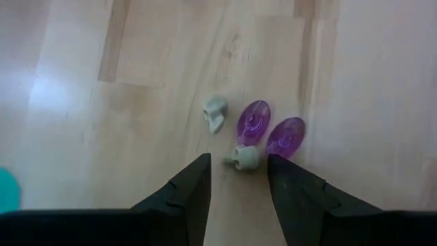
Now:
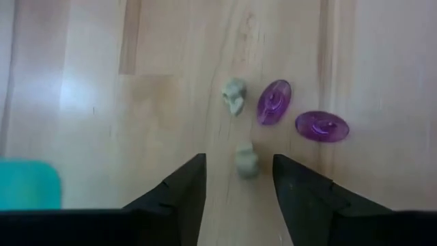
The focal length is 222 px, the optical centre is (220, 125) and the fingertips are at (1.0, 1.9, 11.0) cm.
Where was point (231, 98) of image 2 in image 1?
[211, 116]
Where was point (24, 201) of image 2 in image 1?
out of view
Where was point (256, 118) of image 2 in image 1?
[235, 137]
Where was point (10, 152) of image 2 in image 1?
out of view
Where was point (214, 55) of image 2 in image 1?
[198, 69]
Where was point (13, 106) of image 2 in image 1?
out of view
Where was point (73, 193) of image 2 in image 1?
[34, 198]
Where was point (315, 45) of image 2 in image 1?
[296, 70]
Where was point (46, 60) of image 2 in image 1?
[18, 58]
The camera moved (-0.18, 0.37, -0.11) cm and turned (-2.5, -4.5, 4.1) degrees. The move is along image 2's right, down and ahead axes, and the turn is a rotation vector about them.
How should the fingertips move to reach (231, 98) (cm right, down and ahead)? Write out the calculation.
Same point in image 1: (211, 116)
Lens distortion: small
Corrected for the turn = (211, 116) rotated by (2.5, 4.5, -4.1) degrees = (227, 106)
Shift in y = 106 − 98 = 8 px, too small to triangulate
Estimated depth ≈ 10.9 cm
Right of the camera = (x − centre x) × depth / focal length = (231 − 220) × 10.9 / 222 = 0.5 cm
Down from the camera = (y − centre y) × depth / focal length = (98 − 125) × 10.9 / 222 = -1.3 cm
Offset = (right, down, depth) − fingertips = (0.5, -1.3, 10.9) − (1.0, 1.9, 11.0) = (-0.5, -3.2, -0.1) cm
Between the fingers? no
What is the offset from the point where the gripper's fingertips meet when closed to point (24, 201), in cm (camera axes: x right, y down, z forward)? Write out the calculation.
Same point in image 1: out of view, so can't triangulate
Estimated depth ≈ 13.3 cm
Right of the camera ≈ -11.9 cm
Down from the camera ≈ 4.6 cm
Offset = (right, down, depth) − fingertips = (-11.9, 4.6, 13.3) − (1.0, 1.9, 11.0) = (-12.9, 2.7, 2.3) cm
Between the fingers? no
